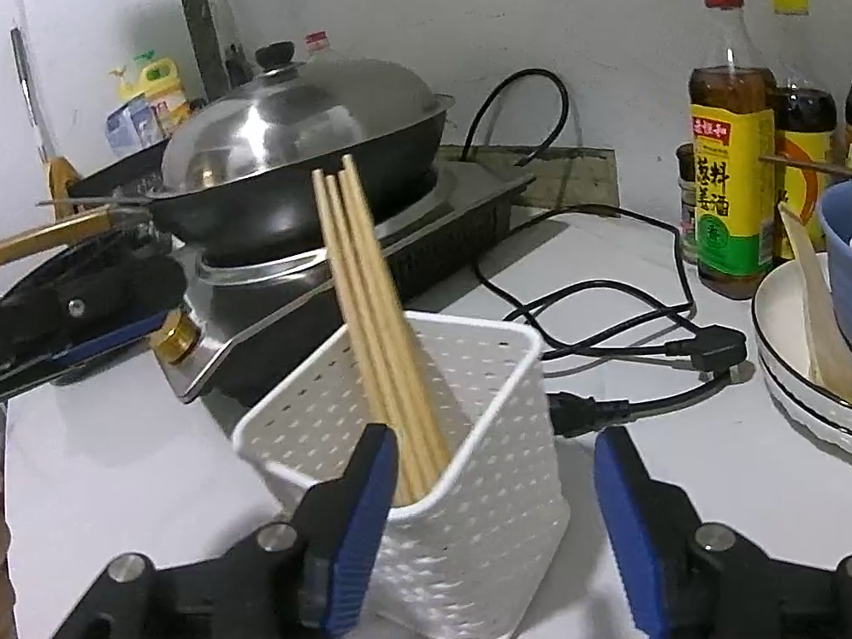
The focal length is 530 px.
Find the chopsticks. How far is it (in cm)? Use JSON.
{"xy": [382, 325], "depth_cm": 23.4}
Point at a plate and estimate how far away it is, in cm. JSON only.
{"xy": [793, 402], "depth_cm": 24.9}
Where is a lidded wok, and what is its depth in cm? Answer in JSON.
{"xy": [305, 154], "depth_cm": 38.6}
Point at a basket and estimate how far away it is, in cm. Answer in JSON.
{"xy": [476, 547], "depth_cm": 17.0}
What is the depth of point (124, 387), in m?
0.47
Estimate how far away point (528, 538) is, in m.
0.21
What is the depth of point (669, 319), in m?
0.40
